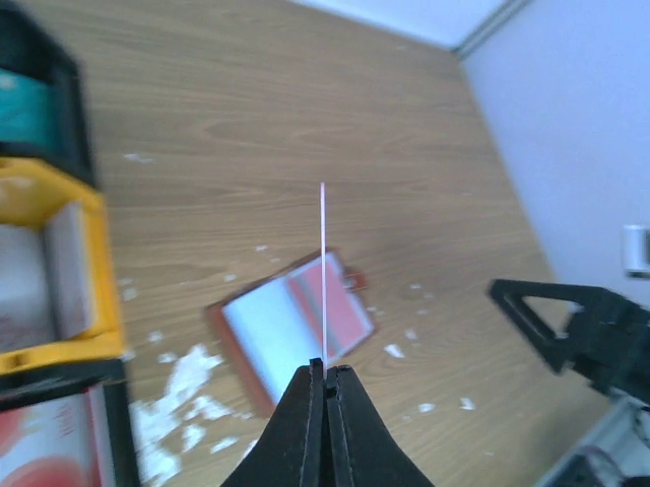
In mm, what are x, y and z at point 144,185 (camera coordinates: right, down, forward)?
(-157, -55, 348)

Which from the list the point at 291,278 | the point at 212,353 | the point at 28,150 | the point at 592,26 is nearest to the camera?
the point at 28,150

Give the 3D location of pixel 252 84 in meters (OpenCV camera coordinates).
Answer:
(-0.082, -0.189, 0.459)

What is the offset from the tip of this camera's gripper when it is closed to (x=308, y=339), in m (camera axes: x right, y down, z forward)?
(-0.015, 0.051, 0.276)

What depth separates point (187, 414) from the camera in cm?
30.4

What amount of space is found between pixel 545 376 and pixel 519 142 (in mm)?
432

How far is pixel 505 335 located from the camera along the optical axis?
1.825ft

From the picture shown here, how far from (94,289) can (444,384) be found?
0.38 m

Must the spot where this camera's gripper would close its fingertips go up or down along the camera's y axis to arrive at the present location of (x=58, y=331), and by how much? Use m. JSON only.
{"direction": "down", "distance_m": 0.021}

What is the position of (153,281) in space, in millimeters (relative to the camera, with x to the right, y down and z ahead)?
(-139, 28, 324)

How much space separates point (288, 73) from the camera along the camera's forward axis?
0.50 metres

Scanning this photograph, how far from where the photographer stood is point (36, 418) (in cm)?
24.5

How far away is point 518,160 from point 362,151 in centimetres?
39.9

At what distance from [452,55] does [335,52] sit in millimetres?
326

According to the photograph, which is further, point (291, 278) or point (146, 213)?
point (291, 278)

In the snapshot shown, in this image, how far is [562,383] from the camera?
1.939ft

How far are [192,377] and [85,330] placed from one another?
3.83 inches

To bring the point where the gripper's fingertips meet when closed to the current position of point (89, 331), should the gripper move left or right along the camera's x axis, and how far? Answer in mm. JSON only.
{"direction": "left", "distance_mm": 147}

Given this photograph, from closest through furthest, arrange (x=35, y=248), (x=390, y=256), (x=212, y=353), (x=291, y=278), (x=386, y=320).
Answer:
(x=35, y=248) → (x=212, y=353) → (x=291, y=278) → (x=386, y=320) → (x=390, y=256)

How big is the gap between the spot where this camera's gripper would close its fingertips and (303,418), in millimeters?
29

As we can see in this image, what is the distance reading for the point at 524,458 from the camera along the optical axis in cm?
49.1

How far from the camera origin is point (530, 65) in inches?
28.44

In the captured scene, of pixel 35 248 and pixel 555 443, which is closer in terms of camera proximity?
pixel 35 248

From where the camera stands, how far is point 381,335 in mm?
434

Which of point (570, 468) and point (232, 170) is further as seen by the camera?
point (570, 468)

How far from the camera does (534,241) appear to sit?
27.33 inches

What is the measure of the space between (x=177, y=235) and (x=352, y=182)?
0.23 meters
